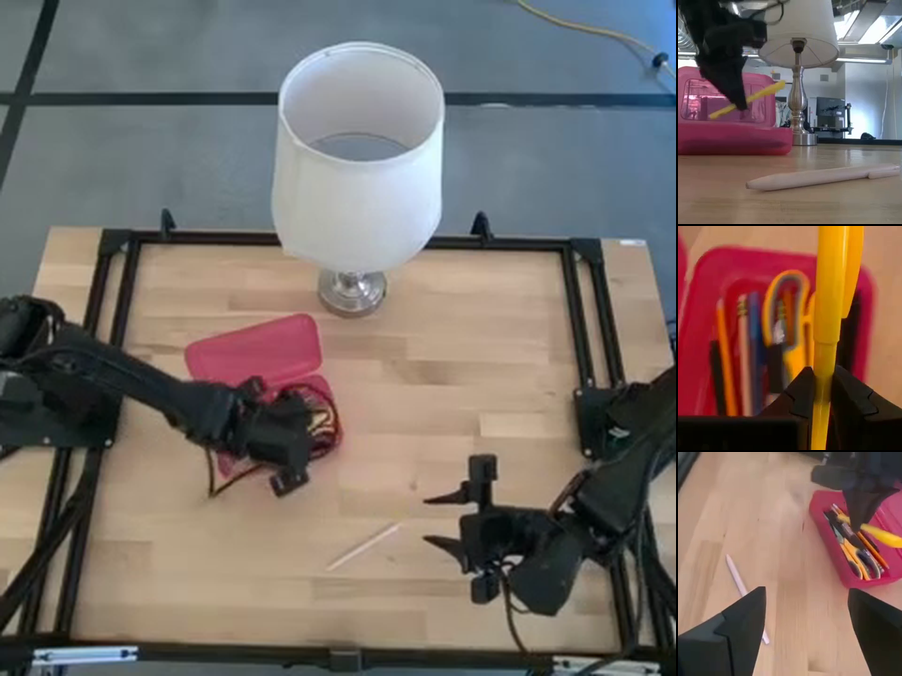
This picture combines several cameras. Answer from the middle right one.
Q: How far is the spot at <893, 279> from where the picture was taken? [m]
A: 0.178m.
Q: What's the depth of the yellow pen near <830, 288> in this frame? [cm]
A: 7.4cm.
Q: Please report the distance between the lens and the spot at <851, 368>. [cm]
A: 15.9cm.
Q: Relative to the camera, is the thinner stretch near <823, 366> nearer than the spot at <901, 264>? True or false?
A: True.
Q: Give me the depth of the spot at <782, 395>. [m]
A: 0.072m.
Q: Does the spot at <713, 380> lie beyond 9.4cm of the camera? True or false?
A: True.
